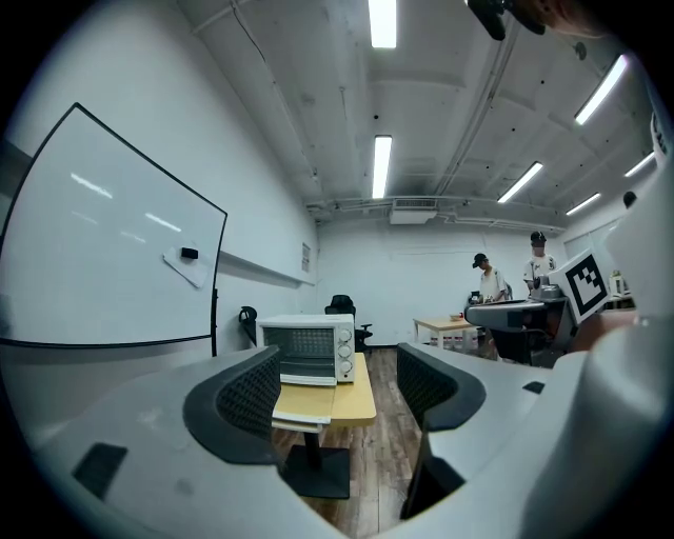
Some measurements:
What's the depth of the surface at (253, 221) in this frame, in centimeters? Around 150.9 centimeters
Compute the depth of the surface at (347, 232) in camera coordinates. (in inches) Around 146.0 inches
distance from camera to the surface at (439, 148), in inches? Around 76.3 inches
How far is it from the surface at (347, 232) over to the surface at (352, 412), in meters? Around 3.582 meters
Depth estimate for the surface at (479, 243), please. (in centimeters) Around 316.5 centimeters
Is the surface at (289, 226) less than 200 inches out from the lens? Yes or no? Yes
